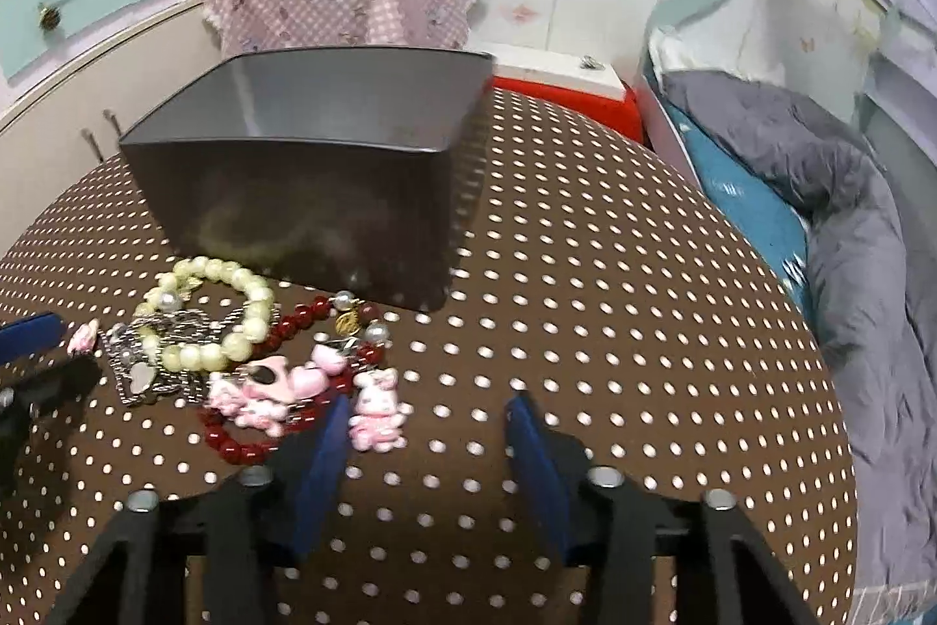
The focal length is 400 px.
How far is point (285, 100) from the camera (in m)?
0.12
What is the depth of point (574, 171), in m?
0.21
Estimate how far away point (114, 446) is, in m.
0.11
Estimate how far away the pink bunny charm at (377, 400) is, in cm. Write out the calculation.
True span ≈ 2.6 cm
Opposite edges: (377, 370), (377, 451)
Span in pixels = 451 − 370 = 81 px
Distance from the camera = focal length × true span ÷ span in pixels = 400 × 2.6 ÷ 81 = 12.8 cm
